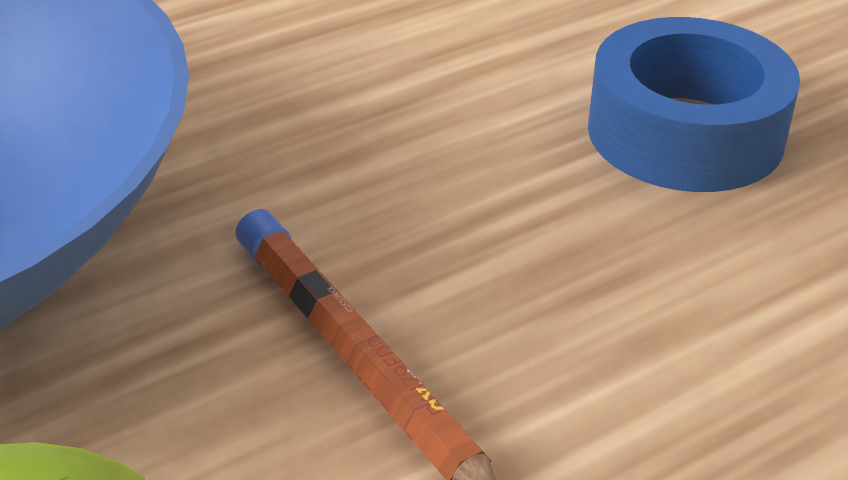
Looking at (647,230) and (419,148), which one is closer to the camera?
(647,230)

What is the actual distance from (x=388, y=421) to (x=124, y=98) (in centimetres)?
9.8

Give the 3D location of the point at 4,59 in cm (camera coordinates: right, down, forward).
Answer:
(-10.0, -4.3, 31.7)

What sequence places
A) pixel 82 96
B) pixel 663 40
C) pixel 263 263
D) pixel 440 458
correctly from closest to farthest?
pixel 440 458
pixel 263 263
pixel 82 96
pixel 663 40

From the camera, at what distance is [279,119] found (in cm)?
33.1

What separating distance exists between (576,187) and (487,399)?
73 millimetres

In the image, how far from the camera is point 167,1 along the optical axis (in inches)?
14.81

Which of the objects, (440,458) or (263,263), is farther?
(263,263)

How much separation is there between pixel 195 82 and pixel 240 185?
0.047 meters

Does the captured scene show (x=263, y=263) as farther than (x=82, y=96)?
No

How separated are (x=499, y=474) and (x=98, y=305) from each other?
9.3 cm

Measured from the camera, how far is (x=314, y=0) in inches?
14.88

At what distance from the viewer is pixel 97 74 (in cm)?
30.4

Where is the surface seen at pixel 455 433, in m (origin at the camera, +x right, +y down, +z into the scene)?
(0.006, 0.035, 0.239)

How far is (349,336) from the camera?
25.8cm

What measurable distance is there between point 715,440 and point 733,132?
0.081 meters

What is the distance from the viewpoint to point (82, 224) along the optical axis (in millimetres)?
233

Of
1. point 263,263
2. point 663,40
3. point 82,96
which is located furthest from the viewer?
point 663,40

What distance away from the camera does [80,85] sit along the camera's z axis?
306 millimetres

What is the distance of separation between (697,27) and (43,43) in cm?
16.0

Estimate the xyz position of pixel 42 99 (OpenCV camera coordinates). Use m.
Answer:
(-0.089, -0.033, 0.311)

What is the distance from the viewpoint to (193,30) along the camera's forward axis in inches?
14.33

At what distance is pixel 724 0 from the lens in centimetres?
38.2
